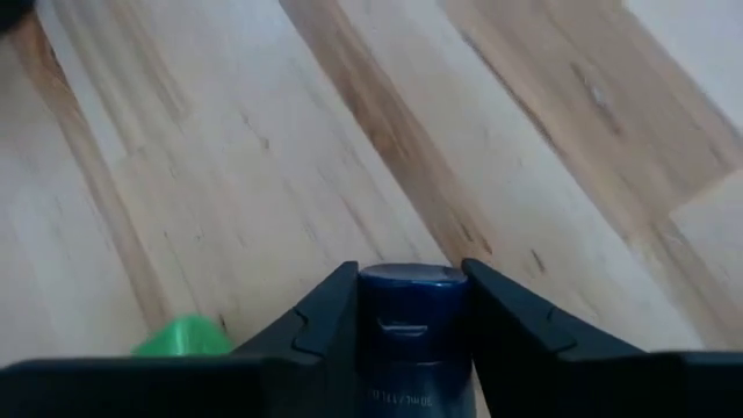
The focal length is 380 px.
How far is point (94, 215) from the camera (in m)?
0.14
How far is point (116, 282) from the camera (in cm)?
13.3
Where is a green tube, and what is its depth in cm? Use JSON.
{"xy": [185, 337], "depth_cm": 10.4}
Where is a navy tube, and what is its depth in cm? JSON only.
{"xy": [409, 304], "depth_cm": 8.4}
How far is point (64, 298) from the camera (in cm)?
13.6
